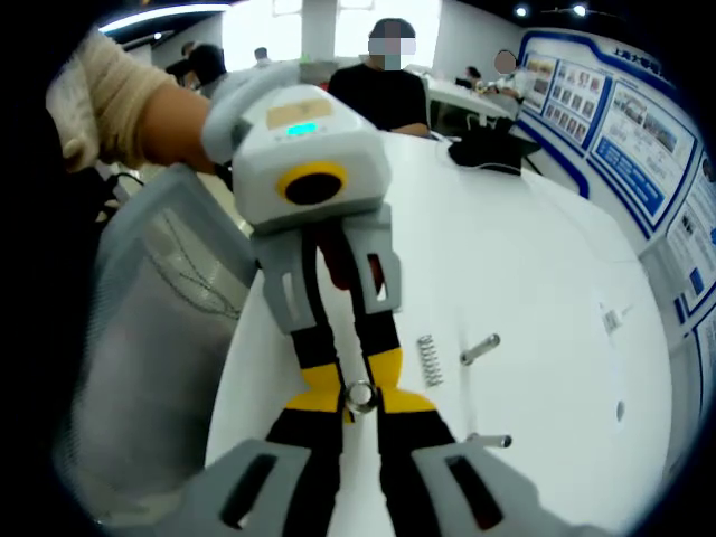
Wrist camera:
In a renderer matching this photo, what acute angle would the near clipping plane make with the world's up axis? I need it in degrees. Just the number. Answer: 53
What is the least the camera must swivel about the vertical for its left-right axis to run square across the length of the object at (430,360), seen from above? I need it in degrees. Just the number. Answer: 11
